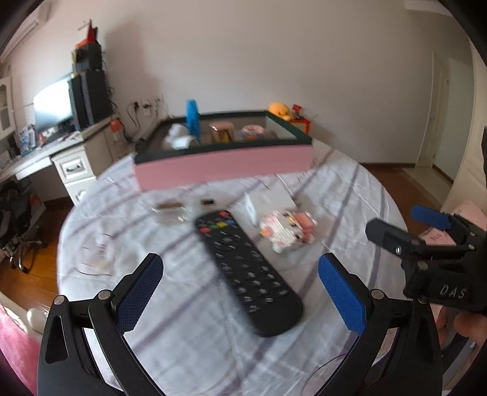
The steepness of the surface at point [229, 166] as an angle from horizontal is 89°.
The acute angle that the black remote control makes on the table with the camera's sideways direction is 61°.
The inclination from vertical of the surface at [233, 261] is 83°.
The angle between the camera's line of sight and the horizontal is 37°.
